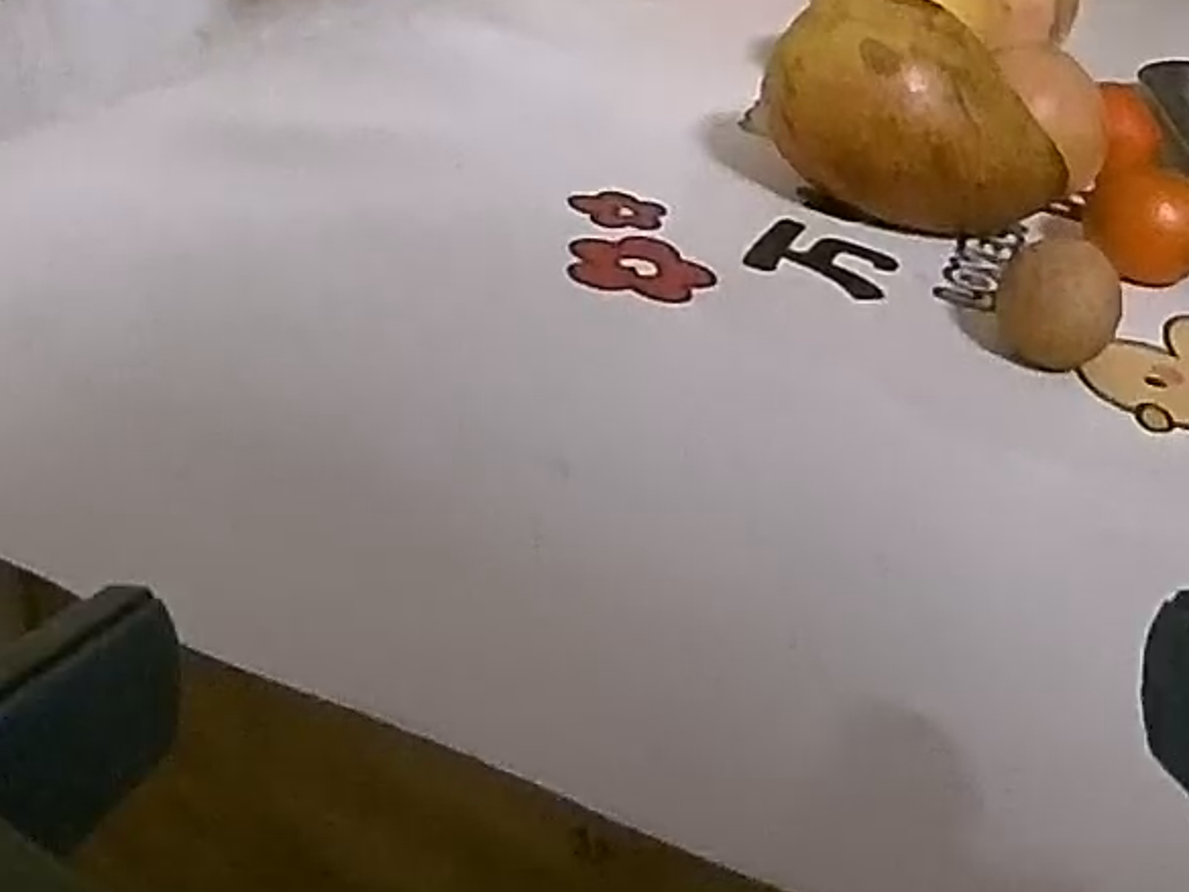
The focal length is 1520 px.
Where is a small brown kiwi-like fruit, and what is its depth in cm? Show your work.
Position in the image: (1059, 298)
Edge pixels: (1058, 233), (1058, 371)
Apparent size = 371 - 233 = 138 px
Actual size ≈ 2.8 cm
Depth = focal length · actual size / apparent size = 1520 · 2.8 / 138 = 30.8 cm
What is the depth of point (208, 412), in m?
0.232
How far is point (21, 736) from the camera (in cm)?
10.0
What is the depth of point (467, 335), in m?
0.273
